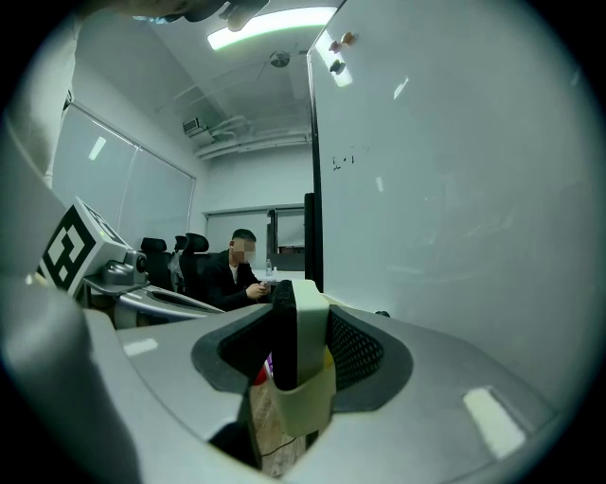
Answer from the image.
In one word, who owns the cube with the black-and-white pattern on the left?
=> Unknown
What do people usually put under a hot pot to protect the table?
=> A trivet
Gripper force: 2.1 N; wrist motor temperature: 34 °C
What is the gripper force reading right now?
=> 2.1 N
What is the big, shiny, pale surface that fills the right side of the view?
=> It looks like a whiteboard.
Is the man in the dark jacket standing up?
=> No, he is sitting down.
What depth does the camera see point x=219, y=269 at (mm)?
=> 930 millimeters
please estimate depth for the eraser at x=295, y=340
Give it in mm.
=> 88 millimeters
